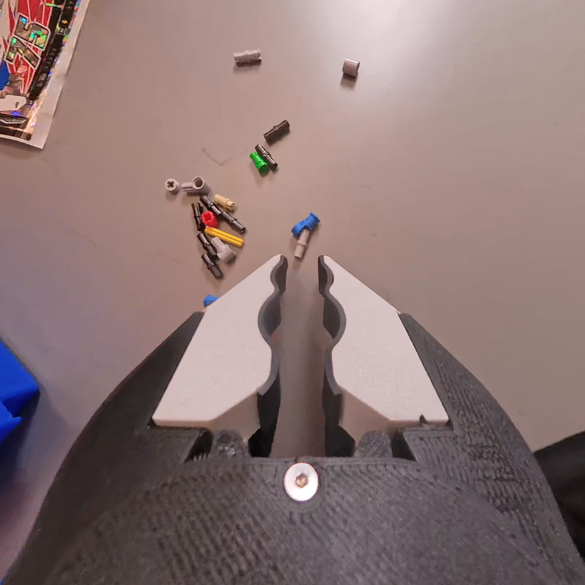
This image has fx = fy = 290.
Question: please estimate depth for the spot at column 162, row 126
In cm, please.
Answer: 17.7

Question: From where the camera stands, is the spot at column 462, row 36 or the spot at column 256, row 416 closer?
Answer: spot at column 256, row 416

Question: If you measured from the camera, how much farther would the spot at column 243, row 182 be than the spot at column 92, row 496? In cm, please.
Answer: 11.6

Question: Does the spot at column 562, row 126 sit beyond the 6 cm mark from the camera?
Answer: Yes

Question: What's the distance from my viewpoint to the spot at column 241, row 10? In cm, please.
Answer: 17.4

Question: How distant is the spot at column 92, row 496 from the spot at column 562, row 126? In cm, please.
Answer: 24.0

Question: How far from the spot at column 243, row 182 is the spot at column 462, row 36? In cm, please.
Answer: 15.0

